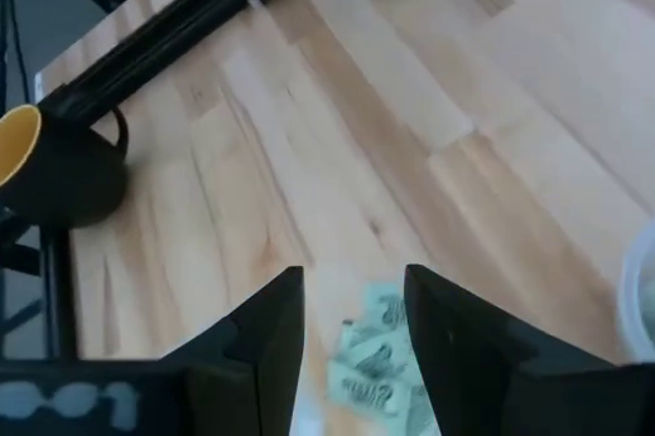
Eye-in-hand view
the mug lateral side relative to the gripper - Left
the mug approach-axis distance ahead of gripper - 247 mm
